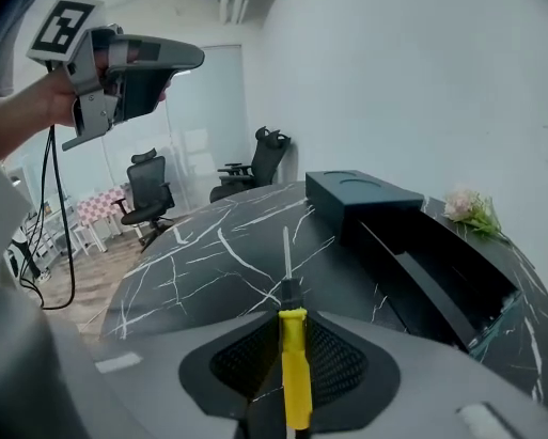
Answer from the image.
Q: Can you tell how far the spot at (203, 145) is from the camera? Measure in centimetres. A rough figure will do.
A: I'd say 207 centimetres.
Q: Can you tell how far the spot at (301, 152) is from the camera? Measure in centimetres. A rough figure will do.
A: I'd say 127 centimetres.
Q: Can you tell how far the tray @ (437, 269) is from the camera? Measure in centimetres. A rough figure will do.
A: I'd say 15 centimetres.
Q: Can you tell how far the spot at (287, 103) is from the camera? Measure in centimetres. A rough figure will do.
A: I'd say 126 centimetres.
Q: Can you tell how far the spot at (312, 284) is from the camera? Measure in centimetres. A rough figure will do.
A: I'd say 17 centimetres.
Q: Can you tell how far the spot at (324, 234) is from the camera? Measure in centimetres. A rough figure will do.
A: I'd say 26 centimetres.
